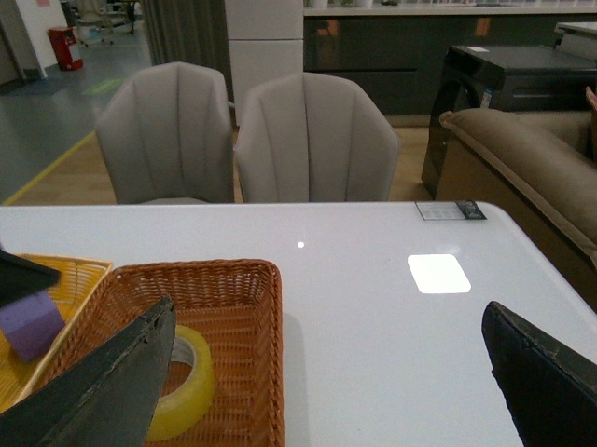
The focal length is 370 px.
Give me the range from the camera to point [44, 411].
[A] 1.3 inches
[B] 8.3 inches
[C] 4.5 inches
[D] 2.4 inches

D

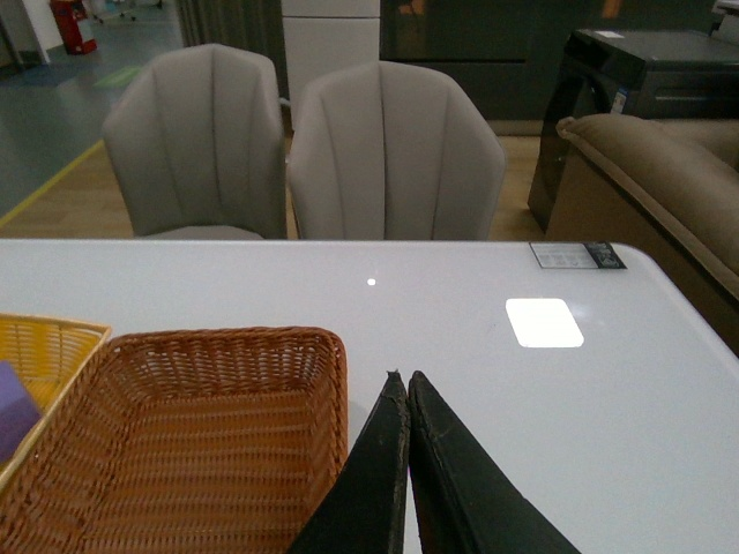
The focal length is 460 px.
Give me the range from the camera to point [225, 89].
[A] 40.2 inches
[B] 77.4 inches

A

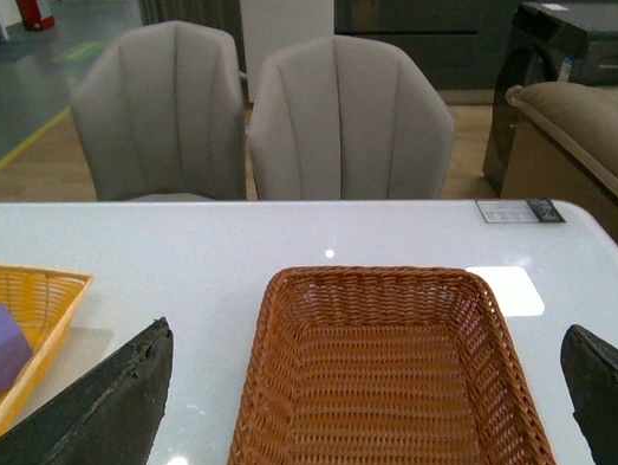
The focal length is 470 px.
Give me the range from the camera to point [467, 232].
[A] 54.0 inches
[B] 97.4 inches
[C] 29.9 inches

C

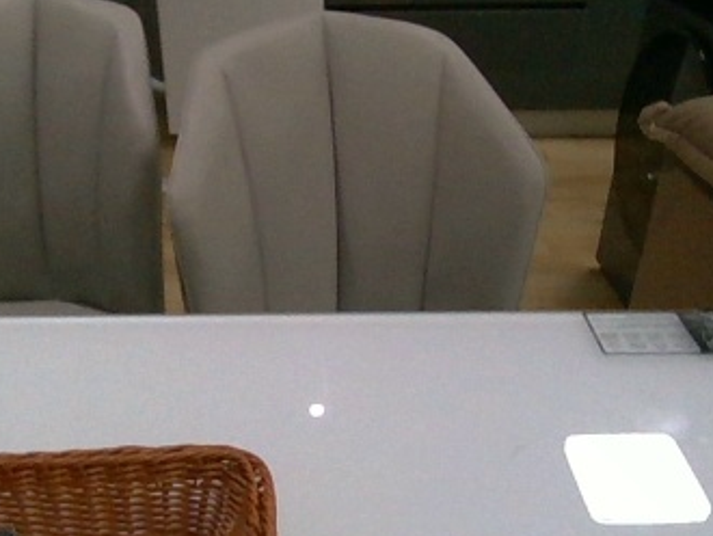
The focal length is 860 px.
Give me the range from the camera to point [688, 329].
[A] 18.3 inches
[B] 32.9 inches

B

